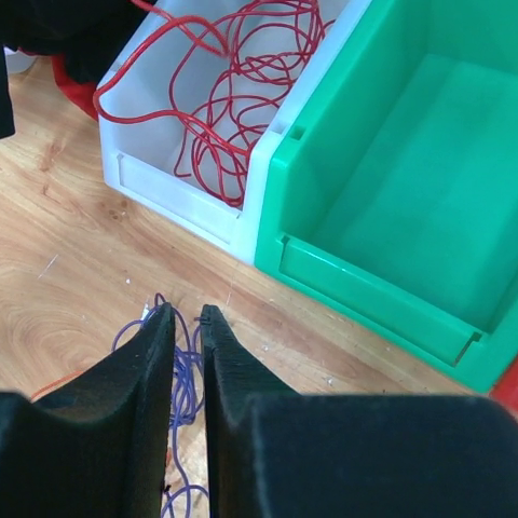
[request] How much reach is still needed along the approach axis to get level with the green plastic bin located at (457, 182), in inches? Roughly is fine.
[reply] 4in
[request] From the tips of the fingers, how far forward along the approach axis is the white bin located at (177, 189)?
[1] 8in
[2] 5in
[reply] [2] 5in
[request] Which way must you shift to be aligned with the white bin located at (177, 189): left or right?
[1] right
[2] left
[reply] [2] left
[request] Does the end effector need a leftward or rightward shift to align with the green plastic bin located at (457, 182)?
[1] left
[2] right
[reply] [2] right
